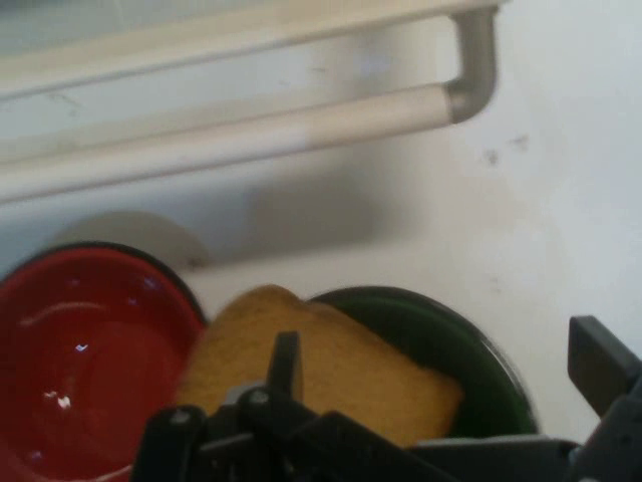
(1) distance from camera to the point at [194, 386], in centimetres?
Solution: The point at [194, 386] sits about 26.9 centimetres away.
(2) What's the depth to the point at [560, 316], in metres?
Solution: Depth: 0.347 metres.
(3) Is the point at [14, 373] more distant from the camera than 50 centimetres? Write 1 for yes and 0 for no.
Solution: 0
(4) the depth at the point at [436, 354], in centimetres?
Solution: The camera is 31.2 centimetres from the point at [436, 354].
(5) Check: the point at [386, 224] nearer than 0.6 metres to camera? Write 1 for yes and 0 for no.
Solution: 1
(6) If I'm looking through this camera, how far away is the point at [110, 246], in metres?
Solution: The camera is 0.340 metres from the point at [110, 246].
